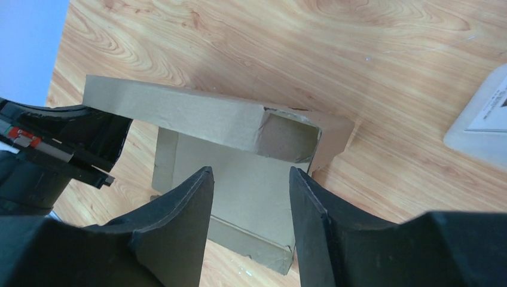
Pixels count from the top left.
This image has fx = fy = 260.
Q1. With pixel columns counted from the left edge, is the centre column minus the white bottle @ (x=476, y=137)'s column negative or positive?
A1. negative

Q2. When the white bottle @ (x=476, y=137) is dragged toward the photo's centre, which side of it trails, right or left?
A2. right

